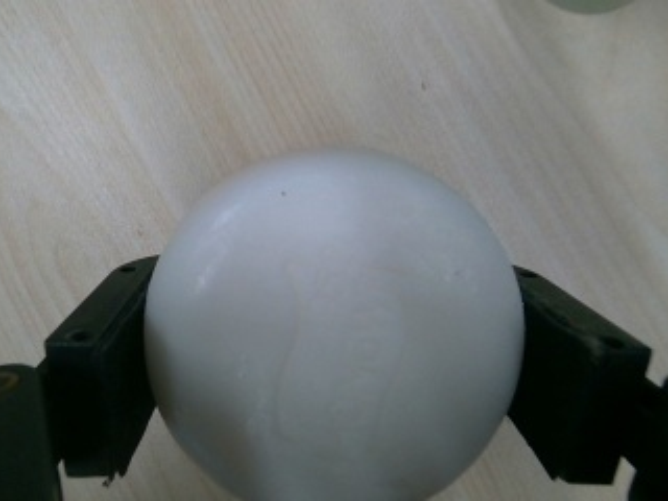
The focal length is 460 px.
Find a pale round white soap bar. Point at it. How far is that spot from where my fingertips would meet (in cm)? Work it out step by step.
Where the fingertips would meet: at (310, 276), depth: about 11.2 cm
Pale round white soap bar: at (335, 320), depth: about 6.7 cm
Forward = object depth - fingertip depth = 6.7 - 11.2 = -4.5 cm
Right of the fingertips: about 0.0 cm
Down from the fingertips: about 0.4 cm
Distance = sqrt(forward^2 + right^2 + down^2) = sqrt((-4.5)^2 + 0.0^2 + 0.4^2) = 4.5 cm
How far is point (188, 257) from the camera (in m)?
0.071
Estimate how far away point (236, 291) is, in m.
0.068
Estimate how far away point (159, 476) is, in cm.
14.5
